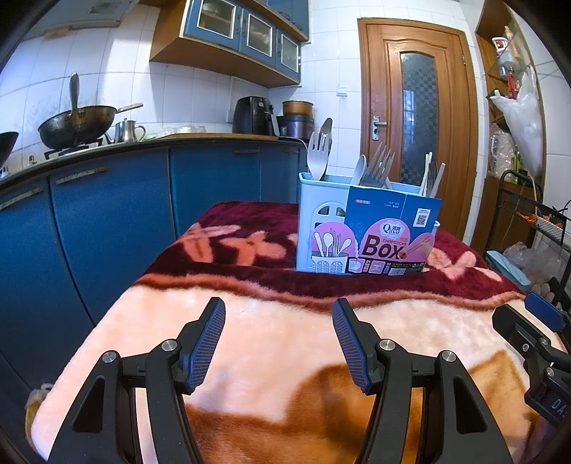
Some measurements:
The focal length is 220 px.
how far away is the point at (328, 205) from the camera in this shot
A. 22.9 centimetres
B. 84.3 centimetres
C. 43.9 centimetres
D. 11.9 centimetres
A. 22.9 centimetres
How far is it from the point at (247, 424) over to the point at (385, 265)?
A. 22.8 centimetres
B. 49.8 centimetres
A. 22.8 centimetres
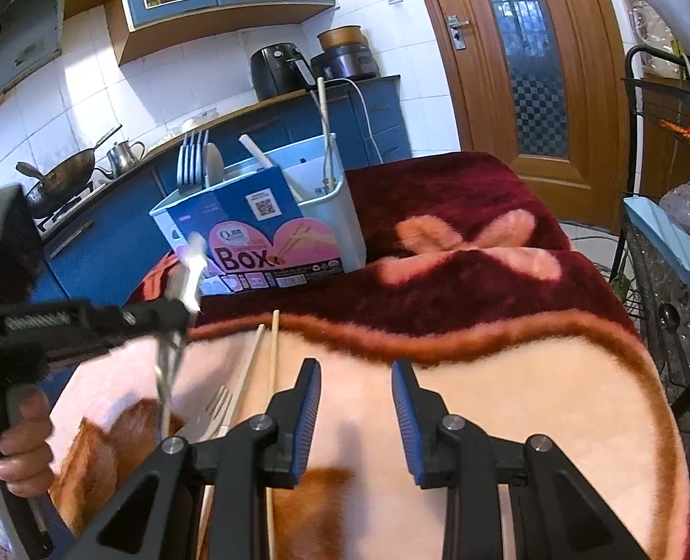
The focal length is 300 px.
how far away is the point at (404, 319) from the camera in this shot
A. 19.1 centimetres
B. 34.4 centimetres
A. 19.1 centimetres
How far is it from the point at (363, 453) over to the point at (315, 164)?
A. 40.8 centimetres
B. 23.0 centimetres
B. 23.0 centimetres
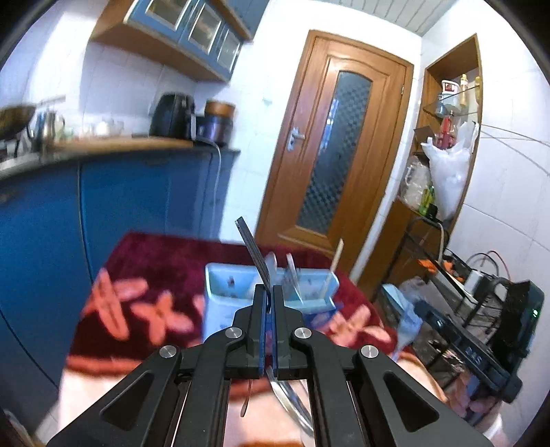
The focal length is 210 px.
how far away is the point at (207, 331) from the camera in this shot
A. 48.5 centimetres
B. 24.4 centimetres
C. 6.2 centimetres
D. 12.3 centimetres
B. 24.4 centimetres
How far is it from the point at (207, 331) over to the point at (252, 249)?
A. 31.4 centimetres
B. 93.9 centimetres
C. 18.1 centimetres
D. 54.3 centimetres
C. 18.1 centimetres
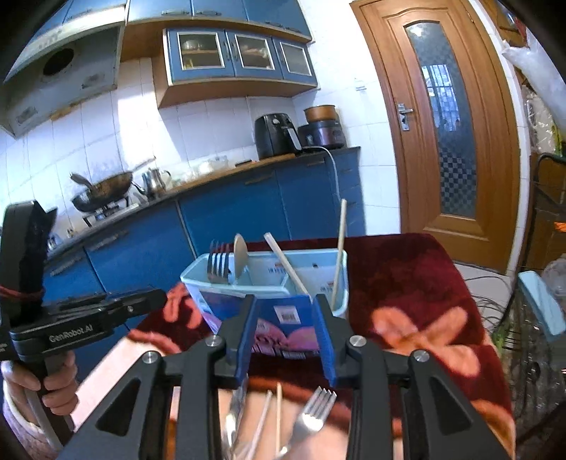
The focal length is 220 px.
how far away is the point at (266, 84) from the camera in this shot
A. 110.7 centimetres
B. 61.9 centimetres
A. 110.7 centimetres
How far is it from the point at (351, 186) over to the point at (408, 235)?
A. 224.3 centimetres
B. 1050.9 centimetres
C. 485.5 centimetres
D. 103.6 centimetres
D. 103.6 centimetres
